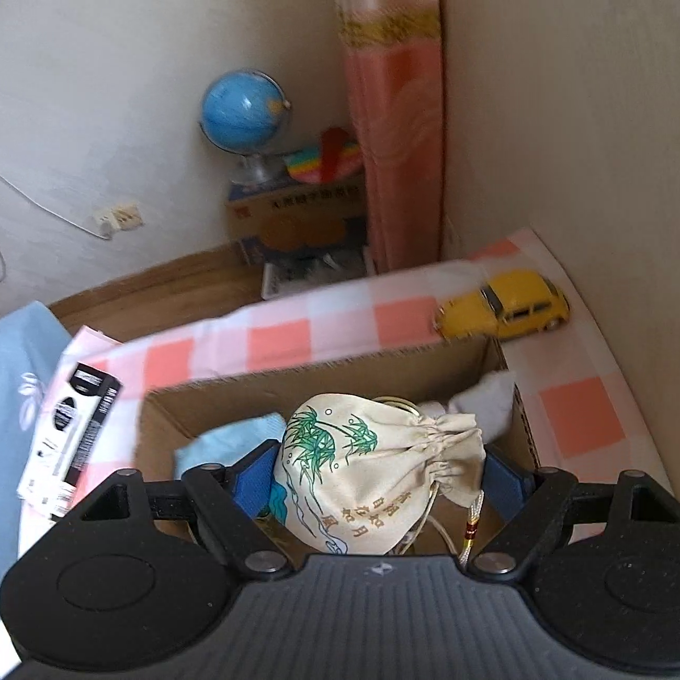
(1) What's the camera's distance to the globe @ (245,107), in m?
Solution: about 0.661 m
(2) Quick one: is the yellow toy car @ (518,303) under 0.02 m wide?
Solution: nope
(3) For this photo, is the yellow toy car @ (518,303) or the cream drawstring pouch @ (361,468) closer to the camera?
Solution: the cream drawstring pouch
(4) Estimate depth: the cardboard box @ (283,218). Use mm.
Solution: about 862 mm
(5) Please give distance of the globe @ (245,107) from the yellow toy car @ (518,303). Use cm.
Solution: about 73.2 cm
